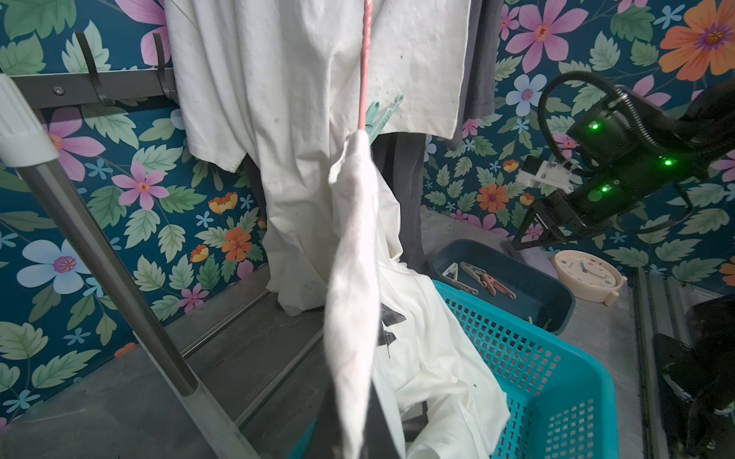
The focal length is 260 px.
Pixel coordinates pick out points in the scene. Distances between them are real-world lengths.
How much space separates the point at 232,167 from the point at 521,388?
0.571 meters

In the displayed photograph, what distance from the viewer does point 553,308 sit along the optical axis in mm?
510

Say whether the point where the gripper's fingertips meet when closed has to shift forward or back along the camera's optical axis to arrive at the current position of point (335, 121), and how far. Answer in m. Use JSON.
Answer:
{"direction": "forward", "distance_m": 0.236}

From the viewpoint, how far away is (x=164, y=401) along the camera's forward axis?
39.0 centimetres

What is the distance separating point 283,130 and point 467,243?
48.5cm

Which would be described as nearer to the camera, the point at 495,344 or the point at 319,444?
the point at 319,444

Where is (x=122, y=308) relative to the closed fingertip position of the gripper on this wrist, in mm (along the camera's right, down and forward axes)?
(-228, 20, 155)

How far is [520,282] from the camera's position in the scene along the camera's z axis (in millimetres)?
571

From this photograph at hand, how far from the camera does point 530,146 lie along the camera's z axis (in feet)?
2.223

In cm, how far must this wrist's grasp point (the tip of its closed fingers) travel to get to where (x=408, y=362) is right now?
31.6

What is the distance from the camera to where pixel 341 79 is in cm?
31.0

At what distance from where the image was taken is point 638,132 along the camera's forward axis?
0.296 m

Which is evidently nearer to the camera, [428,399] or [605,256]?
[428,399]

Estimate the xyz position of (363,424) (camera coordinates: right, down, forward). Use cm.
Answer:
(0.2, 4.5, 6.4)

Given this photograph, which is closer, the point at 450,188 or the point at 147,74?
the point at 147,74

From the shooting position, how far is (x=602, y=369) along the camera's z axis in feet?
1.071

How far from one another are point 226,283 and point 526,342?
596mm

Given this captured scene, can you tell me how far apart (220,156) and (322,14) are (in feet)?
0.821

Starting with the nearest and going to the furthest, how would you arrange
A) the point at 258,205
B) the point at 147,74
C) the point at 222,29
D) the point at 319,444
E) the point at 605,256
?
the point at 319,444
the point at 222,29
the point at 147,74
the point at 258,205
the point at 605,256

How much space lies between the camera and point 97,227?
0.215 metres

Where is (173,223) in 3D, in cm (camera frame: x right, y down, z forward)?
(-33.7, -1.4, 47.6)

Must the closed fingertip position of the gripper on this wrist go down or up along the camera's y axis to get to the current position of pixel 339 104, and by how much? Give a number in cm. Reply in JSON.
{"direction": "up", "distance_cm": 19.9}

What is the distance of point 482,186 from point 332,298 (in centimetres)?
83.3

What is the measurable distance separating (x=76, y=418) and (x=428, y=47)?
0.669 m

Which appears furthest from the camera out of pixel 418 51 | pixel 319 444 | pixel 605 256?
pixel 605 256

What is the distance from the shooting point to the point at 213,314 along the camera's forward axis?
0.528m

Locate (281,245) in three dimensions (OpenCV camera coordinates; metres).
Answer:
(-0.136, 0.025, 0.473)
